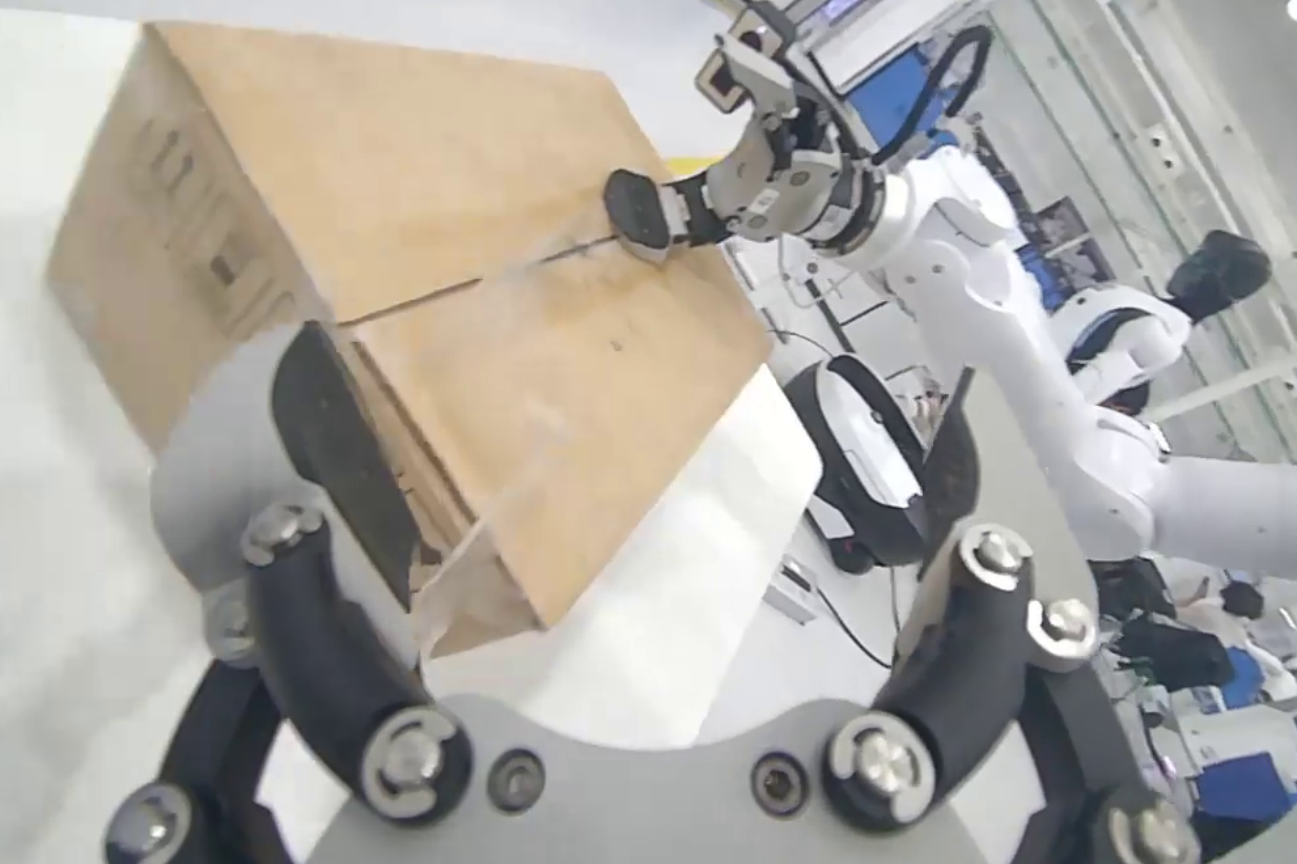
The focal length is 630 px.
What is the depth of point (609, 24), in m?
2.885
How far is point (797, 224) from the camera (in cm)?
38.2
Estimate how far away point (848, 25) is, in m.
5.524
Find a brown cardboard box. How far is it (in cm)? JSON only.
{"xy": [259, 181], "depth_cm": 19.4}
